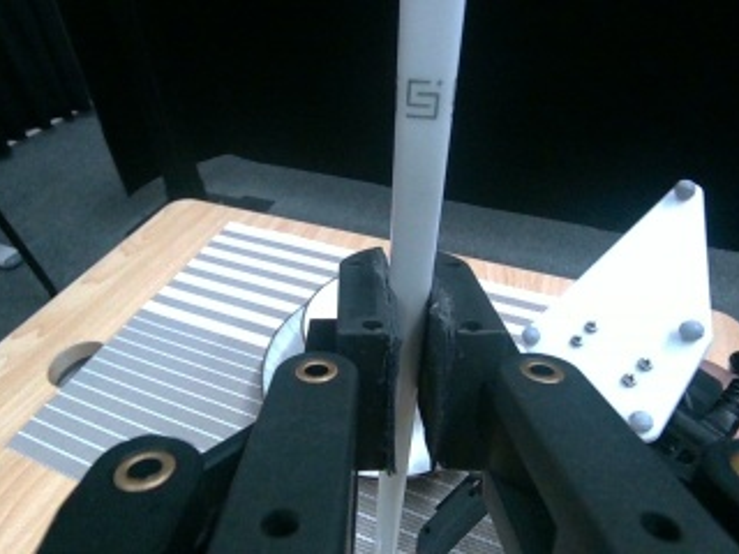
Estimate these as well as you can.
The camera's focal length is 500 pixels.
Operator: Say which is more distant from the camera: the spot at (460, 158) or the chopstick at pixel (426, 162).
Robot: spot at (460, 158)
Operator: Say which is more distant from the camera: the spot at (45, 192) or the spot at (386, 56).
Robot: spot at (45, 192)
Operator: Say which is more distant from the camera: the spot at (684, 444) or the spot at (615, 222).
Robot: spot at (615, 222)
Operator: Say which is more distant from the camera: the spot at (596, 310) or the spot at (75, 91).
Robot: spot at (75, 91)
